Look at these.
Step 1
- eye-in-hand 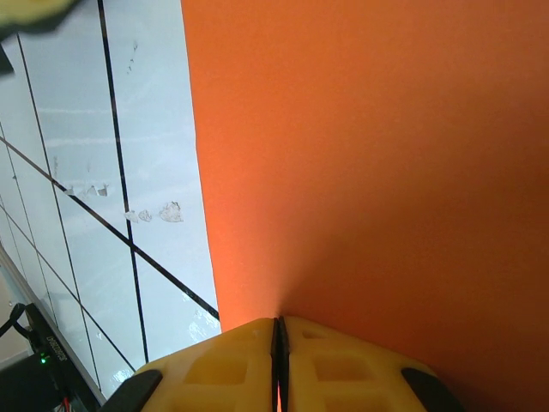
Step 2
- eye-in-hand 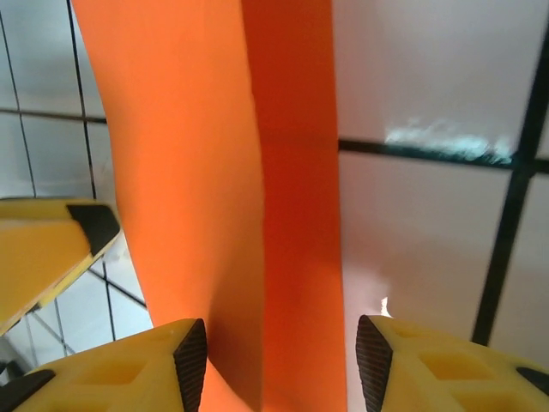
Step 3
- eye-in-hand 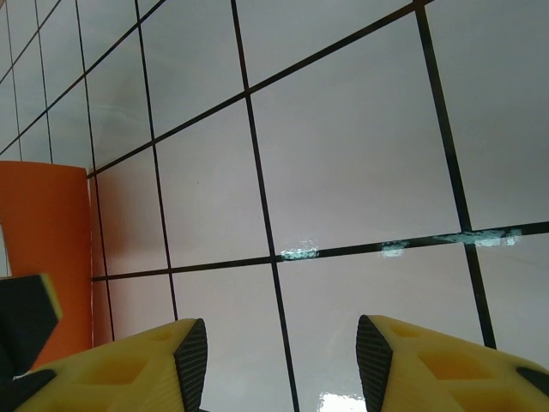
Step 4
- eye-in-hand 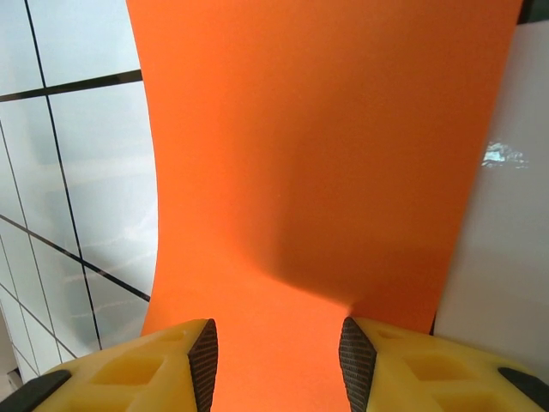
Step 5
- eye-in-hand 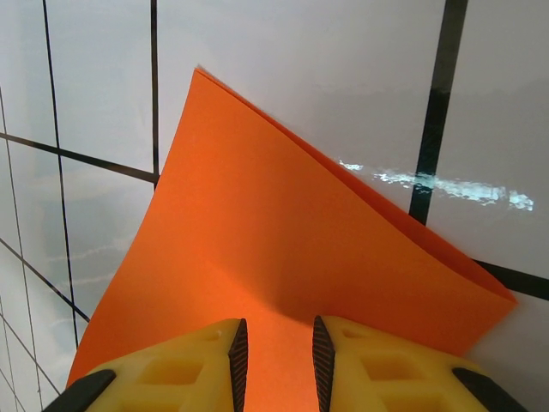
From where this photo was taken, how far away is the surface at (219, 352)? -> 7.0cm.
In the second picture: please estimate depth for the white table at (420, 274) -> 9.1cm.
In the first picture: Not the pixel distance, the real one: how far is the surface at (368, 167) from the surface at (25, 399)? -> 43.0cm.
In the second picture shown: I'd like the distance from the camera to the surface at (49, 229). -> 12.2cm.
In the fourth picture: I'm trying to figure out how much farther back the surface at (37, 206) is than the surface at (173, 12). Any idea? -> 13.4cm.
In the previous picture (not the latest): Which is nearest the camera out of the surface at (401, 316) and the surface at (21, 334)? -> The surface at (401, 316).
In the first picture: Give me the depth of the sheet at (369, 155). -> 6.2cm.
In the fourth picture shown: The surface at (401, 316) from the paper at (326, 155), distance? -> 4.3cm.
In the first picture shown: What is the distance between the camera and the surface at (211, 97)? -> 8.6cm.
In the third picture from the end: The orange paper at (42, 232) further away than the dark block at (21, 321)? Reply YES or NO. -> YES.
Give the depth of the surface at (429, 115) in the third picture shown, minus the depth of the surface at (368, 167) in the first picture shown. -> 7.9cm.
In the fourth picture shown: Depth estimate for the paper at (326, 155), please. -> 8.4cm.
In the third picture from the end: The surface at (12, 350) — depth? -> 19.5cm.
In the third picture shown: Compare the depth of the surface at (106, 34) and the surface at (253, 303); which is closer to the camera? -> The surface at (253, 303).
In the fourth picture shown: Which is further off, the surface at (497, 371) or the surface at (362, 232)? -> The surface at (362, 232).
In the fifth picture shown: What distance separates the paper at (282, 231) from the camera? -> 9.7cm.
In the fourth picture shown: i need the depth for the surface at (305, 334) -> 10.2cm.
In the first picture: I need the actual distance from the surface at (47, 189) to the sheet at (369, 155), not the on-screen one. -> 23.0cm.
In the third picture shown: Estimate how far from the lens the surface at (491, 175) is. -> 12.9cm.
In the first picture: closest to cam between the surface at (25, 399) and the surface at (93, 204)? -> The surface at (93, 204).
